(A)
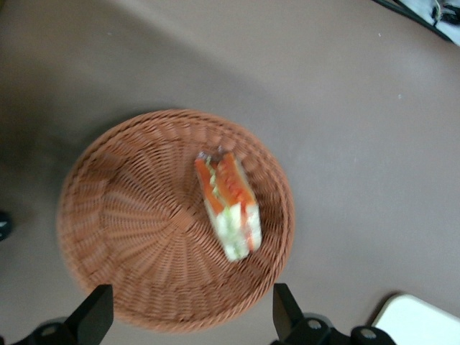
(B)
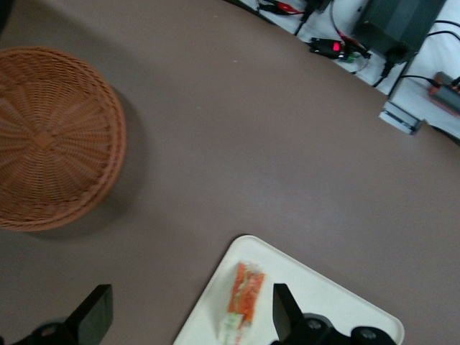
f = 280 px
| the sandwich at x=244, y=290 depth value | 47.9 centimeters |
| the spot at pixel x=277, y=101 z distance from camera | 53.1 centimeters |
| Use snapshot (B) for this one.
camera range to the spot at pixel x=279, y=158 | 52.7 centimeters |
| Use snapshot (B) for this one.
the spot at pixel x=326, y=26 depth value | 54.5 centimeters |
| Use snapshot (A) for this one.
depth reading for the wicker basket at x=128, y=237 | 37.6 centimeters |
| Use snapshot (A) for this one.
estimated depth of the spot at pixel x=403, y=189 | 43.7 centimeters |
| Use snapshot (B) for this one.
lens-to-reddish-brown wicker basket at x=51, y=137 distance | 47.1 centimeters |
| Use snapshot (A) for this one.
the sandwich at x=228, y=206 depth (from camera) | 27.1 centimeters |
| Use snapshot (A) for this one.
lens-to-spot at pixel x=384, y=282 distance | 46.2 centimeters |
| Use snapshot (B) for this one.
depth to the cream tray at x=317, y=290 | 52.1 centimeters |
